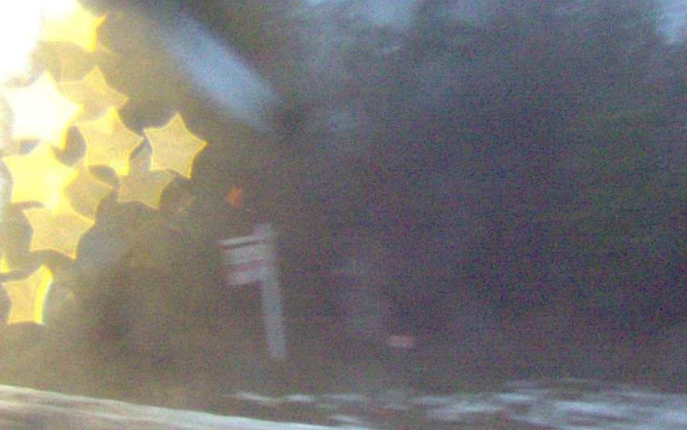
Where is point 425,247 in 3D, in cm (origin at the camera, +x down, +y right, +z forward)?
(41, 108, 1048)

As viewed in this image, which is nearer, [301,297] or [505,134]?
[505,134]

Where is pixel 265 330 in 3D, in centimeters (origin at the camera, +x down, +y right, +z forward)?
(187, -128, 1343)

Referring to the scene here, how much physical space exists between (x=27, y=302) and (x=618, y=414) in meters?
17.0

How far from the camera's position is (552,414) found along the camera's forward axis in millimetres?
7896

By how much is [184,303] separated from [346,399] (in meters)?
5.61

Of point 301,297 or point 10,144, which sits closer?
point 301,297

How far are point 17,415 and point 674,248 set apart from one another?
9529 millimetres

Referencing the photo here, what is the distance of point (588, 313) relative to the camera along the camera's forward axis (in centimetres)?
891

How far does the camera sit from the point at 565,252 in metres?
9.25

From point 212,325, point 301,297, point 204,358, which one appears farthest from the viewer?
point 212,325

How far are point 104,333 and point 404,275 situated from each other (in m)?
7.88

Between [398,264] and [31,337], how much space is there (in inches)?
484

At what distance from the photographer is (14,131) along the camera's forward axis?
53.6ft

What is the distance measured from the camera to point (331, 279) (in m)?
12.1

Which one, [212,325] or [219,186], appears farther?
[212,325]

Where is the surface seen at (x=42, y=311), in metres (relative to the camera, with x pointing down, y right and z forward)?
(2.36, -7.40, 20.63)

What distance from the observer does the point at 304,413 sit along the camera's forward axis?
10.3 meters

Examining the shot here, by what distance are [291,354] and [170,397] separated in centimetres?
211

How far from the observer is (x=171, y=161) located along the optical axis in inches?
500

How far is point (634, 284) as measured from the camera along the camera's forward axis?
846cm

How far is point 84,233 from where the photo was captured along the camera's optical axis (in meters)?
14.2

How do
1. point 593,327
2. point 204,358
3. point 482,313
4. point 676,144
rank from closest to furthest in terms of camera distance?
point 676,144 → point 593,327 → point 482,313 → point 204,358
